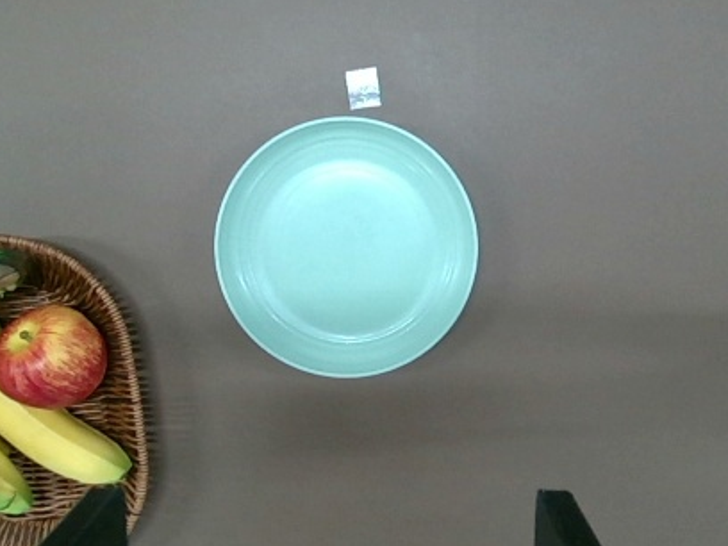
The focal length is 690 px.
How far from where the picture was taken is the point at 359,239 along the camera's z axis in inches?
21.26

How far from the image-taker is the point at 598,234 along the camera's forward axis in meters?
0.539

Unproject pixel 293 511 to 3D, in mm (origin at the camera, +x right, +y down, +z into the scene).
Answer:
(-58, 196, 579)

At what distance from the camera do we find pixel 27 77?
0.538 metres

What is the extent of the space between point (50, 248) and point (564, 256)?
1.298 ft

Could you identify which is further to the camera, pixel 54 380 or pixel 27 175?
pixel 27 175

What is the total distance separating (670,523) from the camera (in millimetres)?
569

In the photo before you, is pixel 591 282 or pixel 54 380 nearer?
pixel 54 380

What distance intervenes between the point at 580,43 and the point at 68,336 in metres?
0.440

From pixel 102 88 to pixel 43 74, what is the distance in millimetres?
48

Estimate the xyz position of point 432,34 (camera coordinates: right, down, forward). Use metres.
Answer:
(0.053, -0.183, 0.522)

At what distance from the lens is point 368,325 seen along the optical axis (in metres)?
0.547

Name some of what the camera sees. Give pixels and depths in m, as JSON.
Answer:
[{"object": "small white tag", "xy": [364, 86], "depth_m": 0.530}]

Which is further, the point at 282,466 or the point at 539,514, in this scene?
the point at 282,466

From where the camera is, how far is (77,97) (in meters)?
0.539

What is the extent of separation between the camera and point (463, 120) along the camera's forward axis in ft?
1.740

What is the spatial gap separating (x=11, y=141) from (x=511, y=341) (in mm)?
427

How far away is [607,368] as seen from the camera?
1.814 feet
